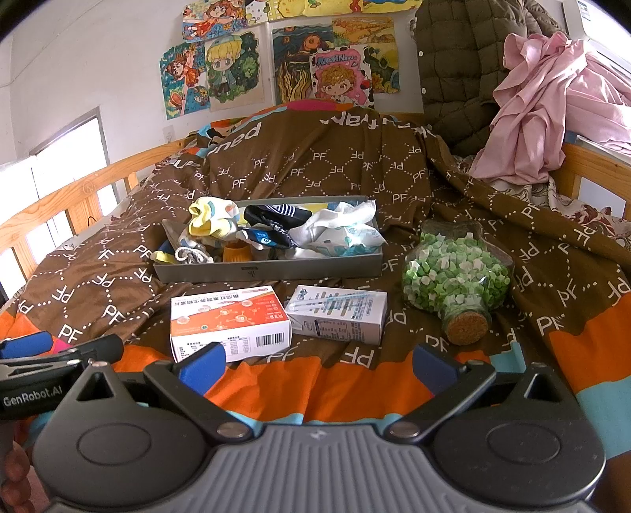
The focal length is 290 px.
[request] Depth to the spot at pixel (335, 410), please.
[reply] Approximately 0.238m.
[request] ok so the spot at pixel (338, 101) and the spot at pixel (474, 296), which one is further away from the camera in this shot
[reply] The spot at pixel (338, 101).
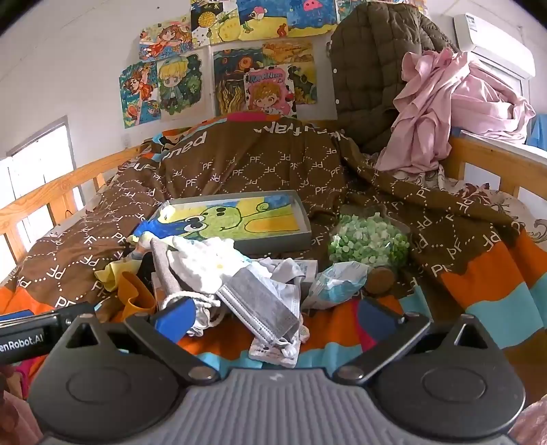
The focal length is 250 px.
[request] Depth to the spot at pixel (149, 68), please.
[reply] Approximately 1.029m.
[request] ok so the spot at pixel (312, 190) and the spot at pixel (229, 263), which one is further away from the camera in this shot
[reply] The spot at pixel (312, 190).
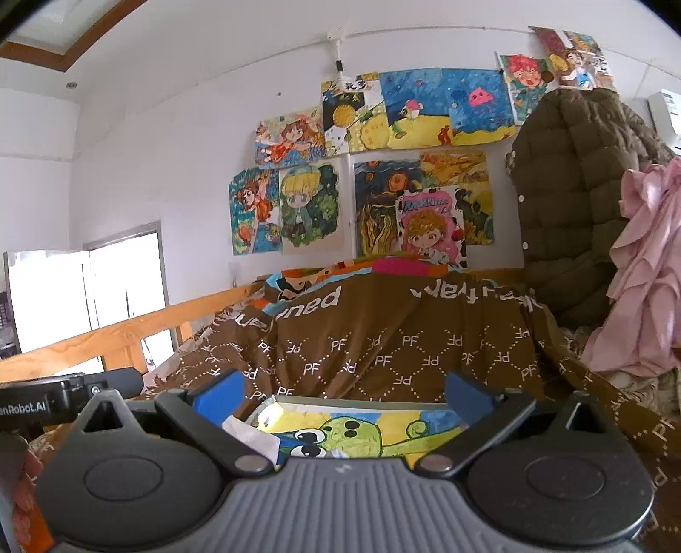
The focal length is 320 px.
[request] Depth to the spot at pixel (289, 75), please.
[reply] Approximately 1.151m.
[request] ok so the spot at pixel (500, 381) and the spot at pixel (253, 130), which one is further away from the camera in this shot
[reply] The spot at pixel (253, 130).
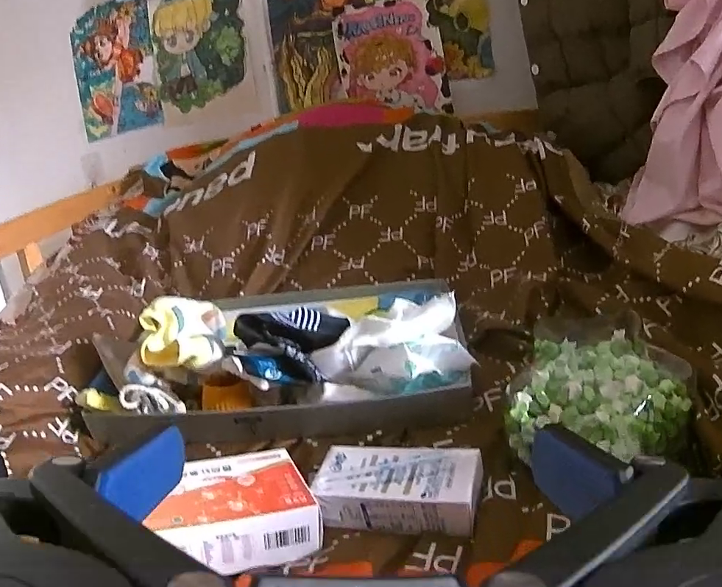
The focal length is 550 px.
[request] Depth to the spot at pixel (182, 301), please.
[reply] Approximately 0.499m.
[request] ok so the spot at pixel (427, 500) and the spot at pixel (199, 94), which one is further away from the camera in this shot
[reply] The spot at pixel (199, 94).
